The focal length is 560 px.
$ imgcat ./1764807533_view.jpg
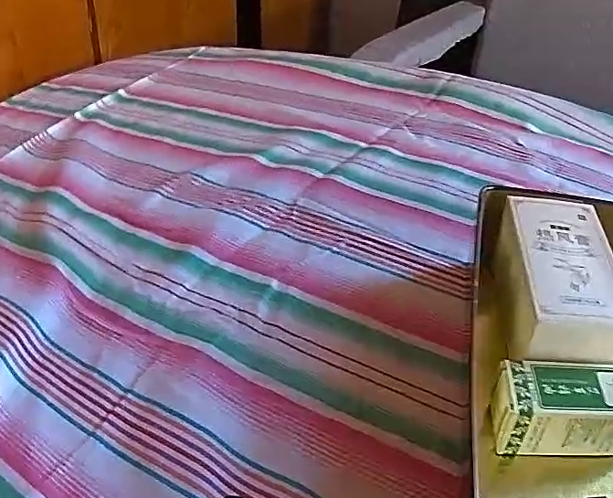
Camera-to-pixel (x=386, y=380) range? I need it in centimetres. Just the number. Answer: 26.9
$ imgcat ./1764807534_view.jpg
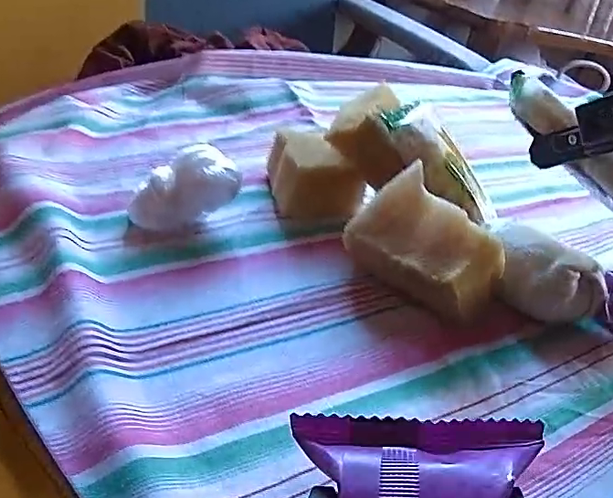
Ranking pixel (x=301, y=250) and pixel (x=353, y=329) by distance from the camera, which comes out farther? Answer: pixel (x=301, y=250)
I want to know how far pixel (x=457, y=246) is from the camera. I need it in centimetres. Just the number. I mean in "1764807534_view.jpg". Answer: 26.0
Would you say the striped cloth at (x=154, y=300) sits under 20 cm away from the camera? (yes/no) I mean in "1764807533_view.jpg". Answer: No
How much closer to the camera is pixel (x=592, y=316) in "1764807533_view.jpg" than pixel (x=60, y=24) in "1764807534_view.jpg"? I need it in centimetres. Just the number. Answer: 60.5
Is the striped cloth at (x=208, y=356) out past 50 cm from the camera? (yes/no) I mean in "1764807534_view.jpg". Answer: No
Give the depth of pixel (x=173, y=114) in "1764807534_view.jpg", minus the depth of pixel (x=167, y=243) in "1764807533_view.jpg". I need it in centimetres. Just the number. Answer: 8.8
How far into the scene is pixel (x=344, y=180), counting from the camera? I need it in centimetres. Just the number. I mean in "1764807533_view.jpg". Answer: 42.2
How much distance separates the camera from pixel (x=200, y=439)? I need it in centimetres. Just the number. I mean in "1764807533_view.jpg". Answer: 24.6
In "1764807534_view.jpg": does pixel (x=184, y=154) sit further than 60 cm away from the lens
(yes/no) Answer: No
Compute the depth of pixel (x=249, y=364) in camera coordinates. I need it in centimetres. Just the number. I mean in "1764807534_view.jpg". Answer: 25.2
